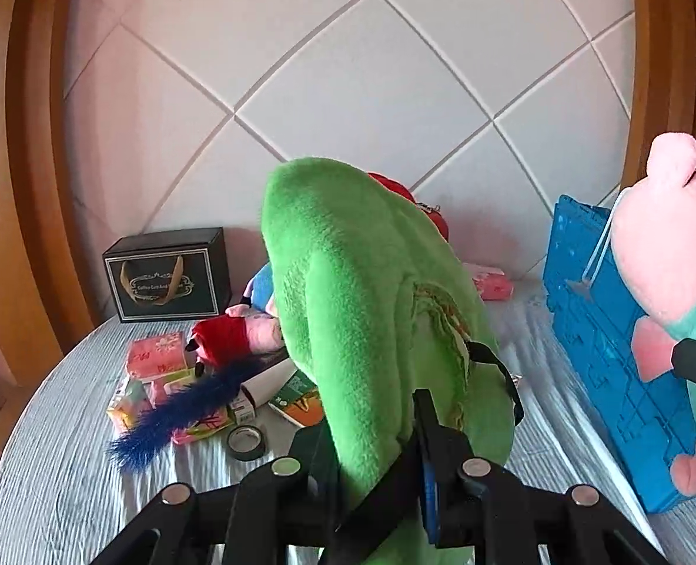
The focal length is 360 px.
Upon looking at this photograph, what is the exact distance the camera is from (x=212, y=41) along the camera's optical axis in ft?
2.004

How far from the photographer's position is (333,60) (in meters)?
0.664

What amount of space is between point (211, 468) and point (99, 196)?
0.696 metres

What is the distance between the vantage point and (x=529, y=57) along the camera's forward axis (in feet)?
2.215

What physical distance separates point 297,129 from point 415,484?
759 mm

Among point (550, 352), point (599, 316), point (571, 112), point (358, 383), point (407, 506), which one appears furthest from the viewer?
point (571, 112)

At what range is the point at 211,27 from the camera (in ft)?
1.953

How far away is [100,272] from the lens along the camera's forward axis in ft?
2.569

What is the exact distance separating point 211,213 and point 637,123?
1.123 m

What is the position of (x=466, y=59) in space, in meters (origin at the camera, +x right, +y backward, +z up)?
(0.256, -0.678, 0.516)

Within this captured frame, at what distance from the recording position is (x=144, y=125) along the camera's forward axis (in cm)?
66.7

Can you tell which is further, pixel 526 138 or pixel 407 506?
pixel 526 138

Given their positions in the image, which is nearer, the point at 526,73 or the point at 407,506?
the point at 407,506

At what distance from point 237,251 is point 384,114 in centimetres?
45.5

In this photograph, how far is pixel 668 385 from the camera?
0.279m

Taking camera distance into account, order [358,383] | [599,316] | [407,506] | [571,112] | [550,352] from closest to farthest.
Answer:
1. [407,506]
2. [358,383]
3. [599,316]
4. [550,352]
5. [571,112]

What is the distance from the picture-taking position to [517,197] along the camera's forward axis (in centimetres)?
83.9

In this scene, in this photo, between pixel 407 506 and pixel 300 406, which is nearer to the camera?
pixel 407 506

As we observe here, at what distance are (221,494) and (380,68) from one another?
802 millimetres

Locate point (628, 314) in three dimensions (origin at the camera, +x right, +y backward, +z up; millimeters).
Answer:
(374, -377, -37)

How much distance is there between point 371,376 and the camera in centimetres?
9.7

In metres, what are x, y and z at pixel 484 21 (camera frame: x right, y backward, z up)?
(0.297, -0.634, 0.616)

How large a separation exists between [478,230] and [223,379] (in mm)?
688
